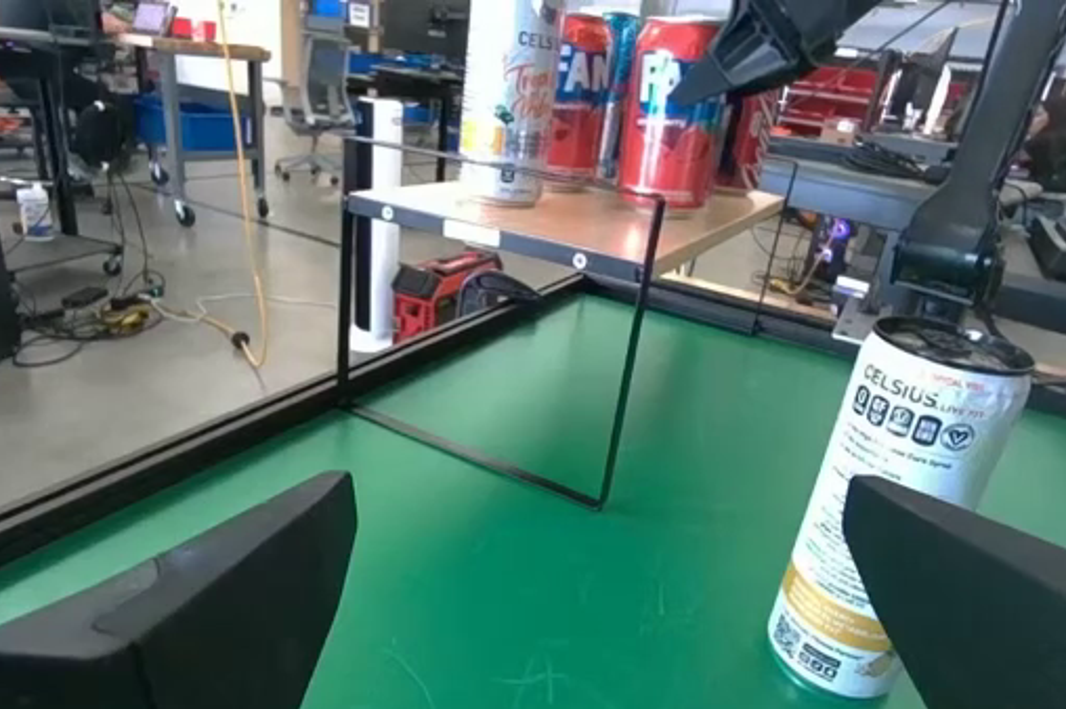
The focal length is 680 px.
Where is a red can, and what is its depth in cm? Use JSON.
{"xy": [672, 135], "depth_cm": 45.4}
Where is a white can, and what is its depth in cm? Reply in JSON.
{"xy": [519, 49], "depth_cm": 38.8}
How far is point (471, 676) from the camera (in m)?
0.277
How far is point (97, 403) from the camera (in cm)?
208.9
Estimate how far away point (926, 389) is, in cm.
22.9
